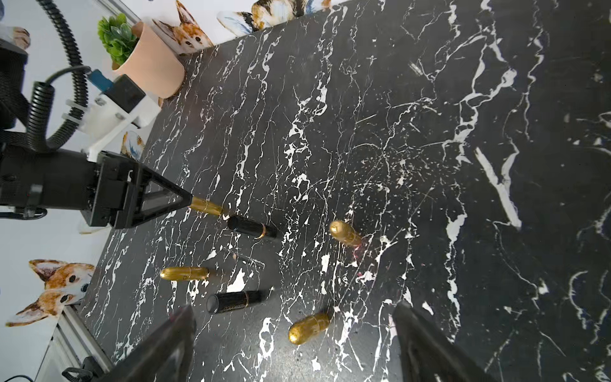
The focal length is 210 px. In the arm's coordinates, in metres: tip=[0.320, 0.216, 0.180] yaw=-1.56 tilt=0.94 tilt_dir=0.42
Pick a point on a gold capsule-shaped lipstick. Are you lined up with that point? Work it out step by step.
Gold capsule-shaped lipstick: at (344, 234)
Spot straight below the gripper: (371, 296)
Offset right in the picture ~ -0.006 m
Offset up in the picture ~ 0.053 m
Picture right, in the arm's axes = (cos(yaw), sin(yaw)) = (cos(-1.56), sin(-1.56)) = (0.011, -1.000)
Picture up, in the arm's axes = (-sin(yaw), cos(yaw)) = (1.000, 0.011)
Move = offset right * picture right + offset up * picture up = -0.006 * (0.011, -1.000) + 0.053 * (1.000, 0.011) = (0.053, 0.007) m
Goal = tip + move = (0.320, 0.216) + (0.053, 0.007) = (0.373, 0.223) m
Distance to move = sqrt(0.053**2 + 0.007**2) = 0.053 m
Lined up (within 0.02 m)? 0.053 >= 0.02, so no
